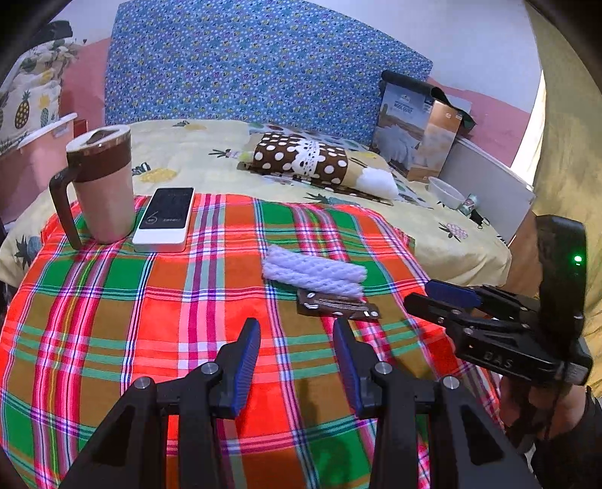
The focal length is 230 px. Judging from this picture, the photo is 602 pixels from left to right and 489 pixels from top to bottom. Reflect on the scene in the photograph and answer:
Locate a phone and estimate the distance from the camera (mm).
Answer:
[164,220], 267 mm

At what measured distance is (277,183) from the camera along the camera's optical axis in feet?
2.14

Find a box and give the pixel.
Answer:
[419,134]

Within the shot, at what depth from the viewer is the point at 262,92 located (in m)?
1.06

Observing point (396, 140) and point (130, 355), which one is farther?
point (396, 140)

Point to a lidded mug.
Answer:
(100, 184)

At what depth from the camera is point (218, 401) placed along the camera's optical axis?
0.200 ft

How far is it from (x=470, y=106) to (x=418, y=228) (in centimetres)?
116.3

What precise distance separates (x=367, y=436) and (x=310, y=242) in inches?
9.38

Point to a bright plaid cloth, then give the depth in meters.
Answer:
(111, 301), 0.168 meters

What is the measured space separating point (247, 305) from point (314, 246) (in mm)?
128

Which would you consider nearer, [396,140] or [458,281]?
[458,281]

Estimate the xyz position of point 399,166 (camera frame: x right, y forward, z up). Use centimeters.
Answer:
(55.6, 119.0, 45.1)

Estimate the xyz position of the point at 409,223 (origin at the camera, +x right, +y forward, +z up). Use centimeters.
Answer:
(34.2, 67.7, 7.0)

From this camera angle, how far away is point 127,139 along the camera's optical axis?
0.627 ft

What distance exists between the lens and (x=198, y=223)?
296 millimetres

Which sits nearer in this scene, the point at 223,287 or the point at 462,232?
the point at 223,287

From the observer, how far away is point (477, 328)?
11.3 centimetres

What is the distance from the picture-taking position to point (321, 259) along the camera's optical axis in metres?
0.25

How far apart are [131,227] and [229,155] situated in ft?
1.91

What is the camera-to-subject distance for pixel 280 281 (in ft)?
0.81
